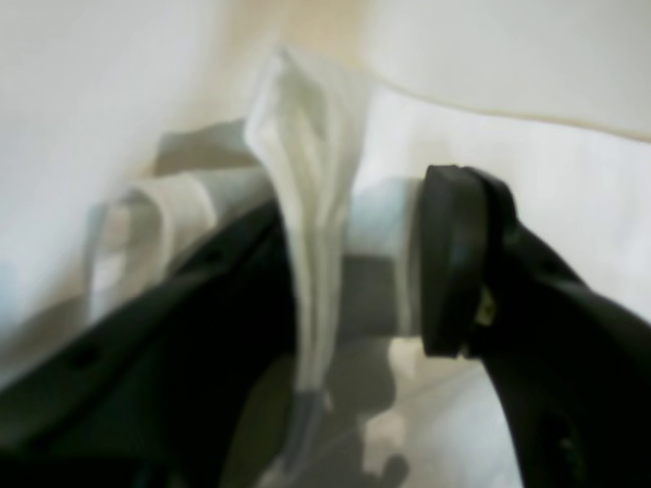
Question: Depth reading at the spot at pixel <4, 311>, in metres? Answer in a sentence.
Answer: The spot at pixel <4, 311> is at a depth of 0.114 meters.

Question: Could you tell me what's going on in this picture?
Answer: A blurry close-up shows two dark gripper fingers around a raised fold of pale cloth, with more whitish material spread out around it.

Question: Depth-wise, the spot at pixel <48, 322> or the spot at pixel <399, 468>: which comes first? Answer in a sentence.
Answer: Of the spot at pixel <48, 322> and the spot at pixel <399, 468>, the shallower in depth is the spot at pixel <48, 322>.

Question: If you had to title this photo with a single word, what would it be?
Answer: Pinch

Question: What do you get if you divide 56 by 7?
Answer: Dividing 56 by 7 gives 8.

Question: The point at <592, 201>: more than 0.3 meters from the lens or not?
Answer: No

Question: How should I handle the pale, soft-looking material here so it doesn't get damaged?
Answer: Hold it gently by a fold and lift it slowly without tugging.

